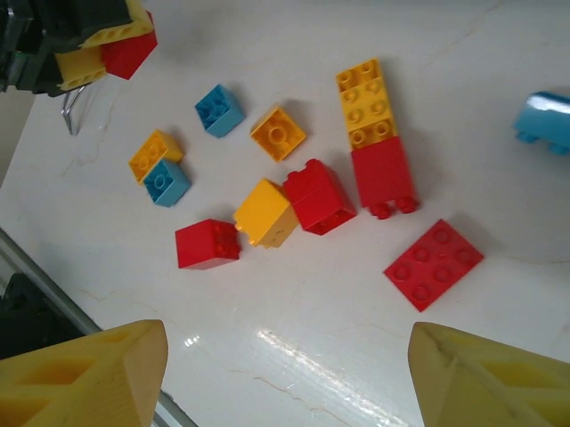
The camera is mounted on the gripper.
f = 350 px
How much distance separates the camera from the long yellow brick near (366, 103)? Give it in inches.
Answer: 9.4 in.
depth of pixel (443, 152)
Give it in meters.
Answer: 0.227 m.
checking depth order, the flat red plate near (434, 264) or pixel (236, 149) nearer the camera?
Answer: The flat red plate near (434, 264).
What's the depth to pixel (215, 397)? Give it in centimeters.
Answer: 27.9 cm.
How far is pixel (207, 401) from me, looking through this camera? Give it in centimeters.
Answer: 28.2 cm.
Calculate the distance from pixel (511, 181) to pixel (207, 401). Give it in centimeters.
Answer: 27.2 cm.
